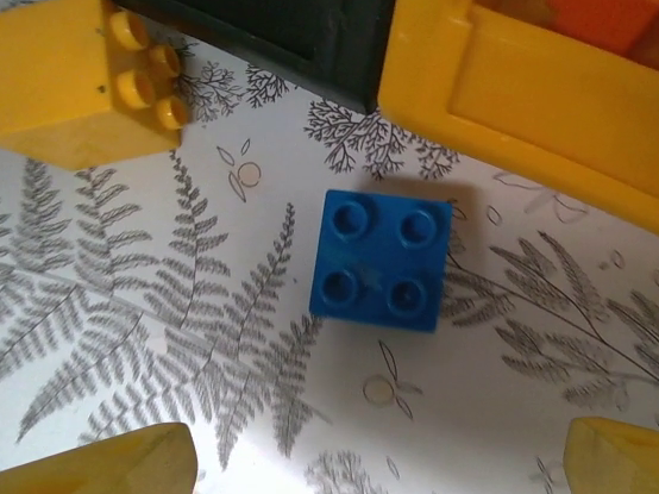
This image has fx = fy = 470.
how far till the fingertips are even with the yellow brick at pixel x=74, y=107
(A) 4.9 centimetres
(B) 10.4 centimetres
(A) 4.9 centimetres
Along the approach direction, how far must the gripper still advance to reach the blue brick at pixel x=383, y=244?
(A) 1.4 centimetres
(B) 3.4 centimetres
(C) 2.2 centimetres
(B) 3.4 centimetres
Say whether the orange-yellow bin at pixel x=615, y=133 is less than 13 centimetres from the pincer tips.
(A) No
(B) Yes
(B) Yes
What two moves in the plane at right angles to the fingers would put the TCP in line with the blue brick at pixel x=383, y=244?
(A) 0.1 centimetres to the right and 2.9 centimetres up
(B) 0.1 centimetres to the right and 2.9 centimetres down
(A) 0.1 centimetres to the right and 2.9 centimetres up
The yellow brick at pixel x=74, y=107 sideways from the fingers: how far?
(A) 7.4 centimetres to the left
(B) 7.4 centimetres to the right
(A) 7.4 centimetres to the left
